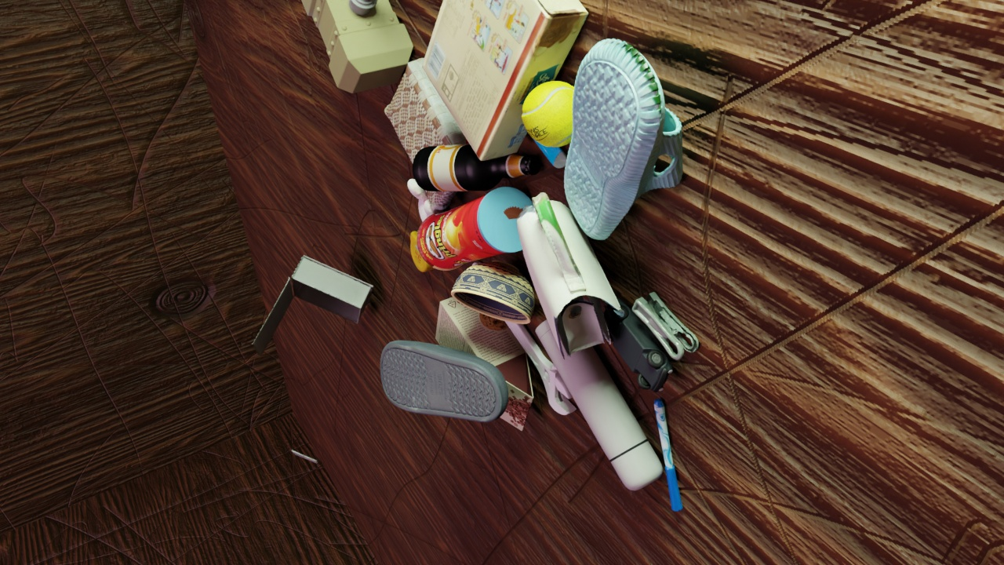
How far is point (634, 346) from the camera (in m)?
0.754
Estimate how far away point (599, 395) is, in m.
0.837
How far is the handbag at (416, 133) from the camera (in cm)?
102.9
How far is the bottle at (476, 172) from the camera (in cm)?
89.7
